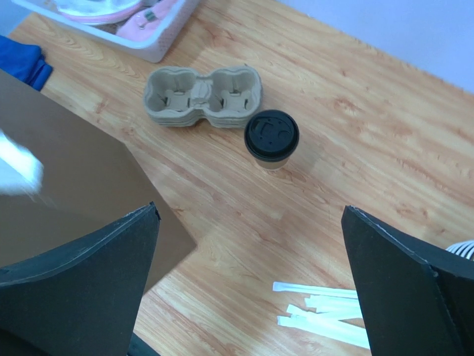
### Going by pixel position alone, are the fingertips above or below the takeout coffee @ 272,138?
In the camera image, the fingertips are below the takeout coffee @ 272,138.

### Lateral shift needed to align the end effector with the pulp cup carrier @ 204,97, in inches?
I'd say 3.2 inches to the left.

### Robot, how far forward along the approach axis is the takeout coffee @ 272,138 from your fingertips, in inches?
The takeout coffee @ 272,138: 11.1 inches.

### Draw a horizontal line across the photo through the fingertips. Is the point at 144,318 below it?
Yes.

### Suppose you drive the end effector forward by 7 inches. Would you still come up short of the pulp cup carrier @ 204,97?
Yes.

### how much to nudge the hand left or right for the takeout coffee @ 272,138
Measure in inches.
Maybe 1.4 inches to the right.

